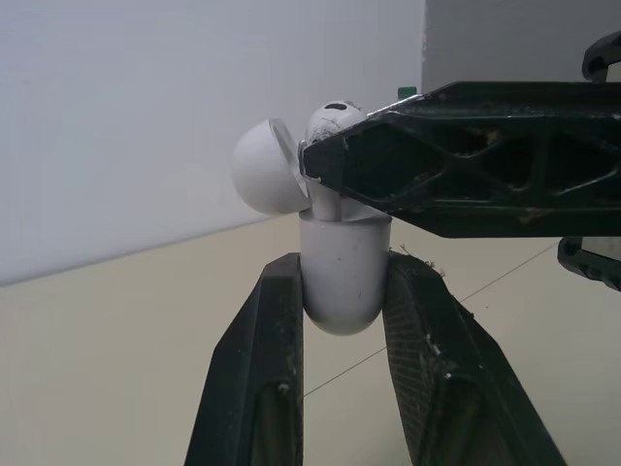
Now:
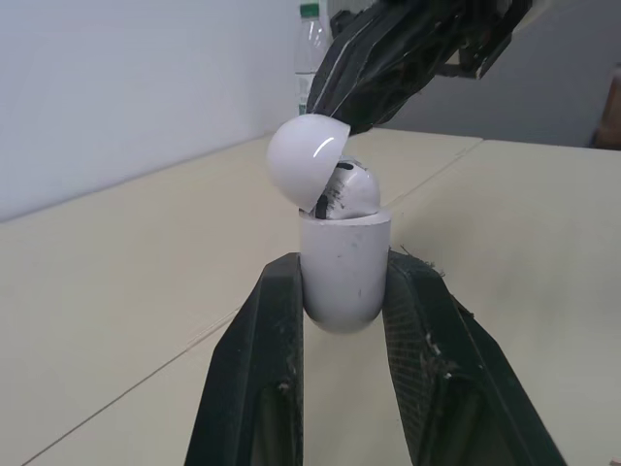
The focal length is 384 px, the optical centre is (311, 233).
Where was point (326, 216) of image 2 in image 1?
moved
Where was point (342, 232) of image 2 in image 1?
moved
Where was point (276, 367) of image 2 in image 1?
on the gripper
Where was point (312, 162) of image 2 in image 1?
moved
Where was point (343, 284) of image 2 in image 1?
moved
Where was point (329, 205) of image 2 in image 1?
moved
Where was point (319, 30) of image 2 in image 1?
hidden
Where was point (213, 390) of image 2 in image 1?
on the gripper
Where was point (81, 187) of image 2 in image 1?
[175, 234]
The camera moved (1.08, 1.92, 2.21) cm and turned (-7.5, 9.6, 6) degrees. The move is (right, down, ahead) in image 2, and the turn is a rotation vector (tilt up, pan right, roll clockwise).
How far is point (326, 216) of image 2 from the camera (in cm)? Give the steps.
In image 1: it moved, so can't triangulate
Depth by eye ≈ 8.1 cm
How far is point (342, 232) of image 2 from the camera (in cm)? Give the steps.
In image 1: it moved, so can't triangulate
Depth by eye ≈ 7.8 cm
